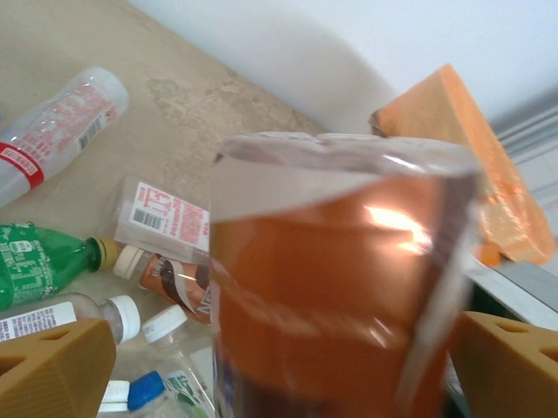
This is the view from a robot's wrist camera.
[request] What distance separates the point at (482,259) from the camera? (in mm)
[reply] 369 mm
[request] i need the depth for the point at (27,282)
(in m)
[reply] 0.248 m
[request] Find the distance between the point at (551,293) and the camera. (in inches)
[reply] 3.9 in
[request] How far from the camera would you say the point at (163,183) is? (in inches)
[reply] 16.8 in
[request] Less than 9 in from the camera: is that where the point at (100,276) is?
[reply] Nope
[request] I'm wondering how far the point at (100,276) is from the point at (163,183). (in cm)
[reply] 14.2 cm
